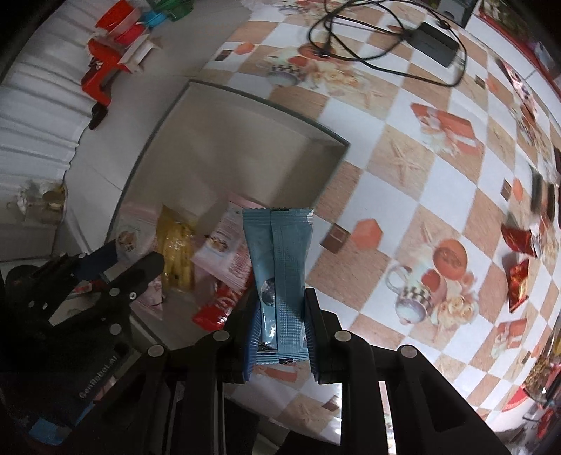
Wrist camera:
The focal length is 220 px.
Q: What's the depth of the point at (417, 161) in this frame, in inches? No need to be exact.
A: 6 inches or so.
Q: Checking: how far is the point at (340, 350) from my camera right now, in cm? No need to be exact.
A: Close to 7 centimeters.
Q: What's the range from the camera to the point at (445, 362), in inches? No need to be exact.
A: Close to 6 inches.
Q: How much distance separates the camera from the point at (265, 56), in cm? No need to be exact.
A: Roughly 18 centimeters.
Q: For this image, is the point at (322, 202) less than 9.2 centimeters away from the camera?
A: No.
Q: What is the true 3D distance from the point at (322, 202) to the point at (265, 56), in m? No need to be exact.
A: That's roughly 0.18 meters.
